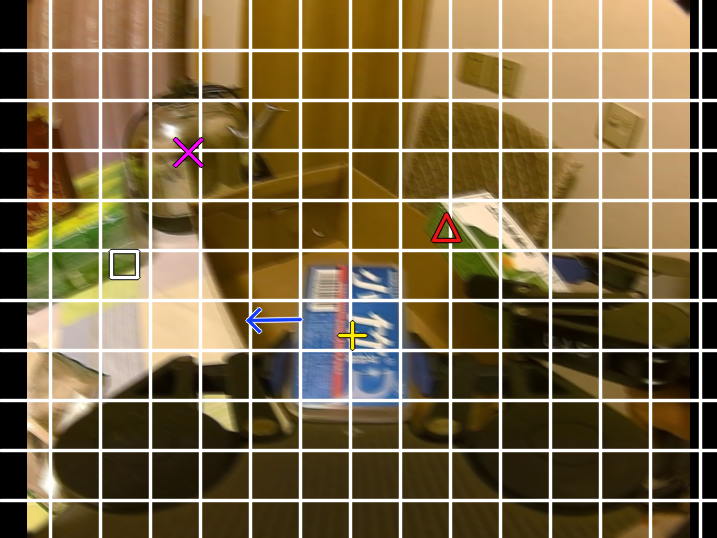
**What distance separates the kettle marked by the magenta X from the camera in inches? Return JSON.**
{"answer_in": 15.9}

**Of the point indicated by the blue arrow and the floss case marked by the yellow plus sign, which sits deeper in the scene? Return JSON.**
{"answer": "point indicated by the blue arrow"}

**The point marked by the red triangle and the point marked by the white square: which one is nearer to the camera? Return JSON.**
{"answer": "point marked by the red triangle"}

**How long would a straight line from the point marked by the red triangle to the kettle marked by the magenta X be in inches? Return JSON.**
{"answer_in": 15.8}

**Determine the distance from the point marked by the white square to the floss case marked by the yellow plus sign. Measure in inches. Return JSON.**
{"answer_in": 15.9}

